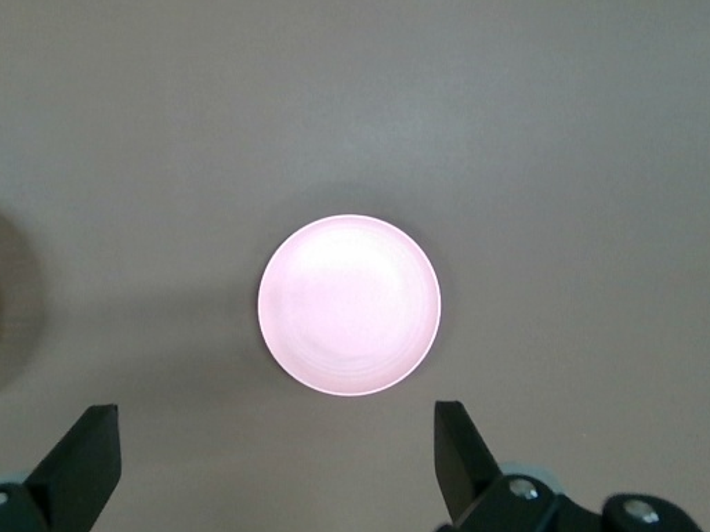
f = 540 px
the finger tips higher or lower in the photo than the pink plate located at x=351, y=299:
lower
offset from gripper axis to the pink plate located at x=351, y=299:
right 2.3 in and down 3.1 in
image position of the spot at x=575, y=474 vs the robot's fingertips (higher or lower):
lower
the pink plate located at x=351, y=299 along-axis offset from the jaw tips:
16.7 in
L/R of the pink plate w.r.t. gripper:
right
